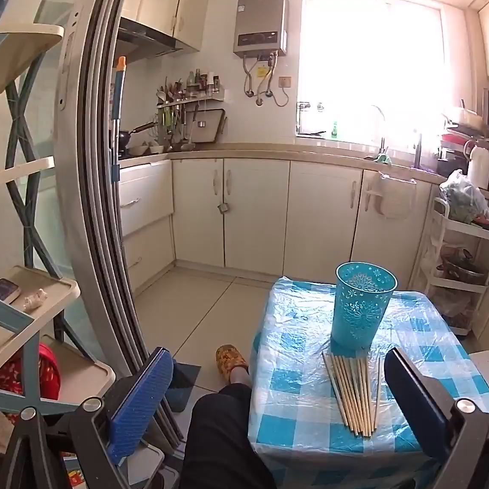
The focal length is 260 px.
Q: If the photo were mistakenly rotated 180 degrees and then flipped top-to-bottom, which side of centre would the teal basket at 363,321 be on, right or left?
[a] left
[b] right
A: a
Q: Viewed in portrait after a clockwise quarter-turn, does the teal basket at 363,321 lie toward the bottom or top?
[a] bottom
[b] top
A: a
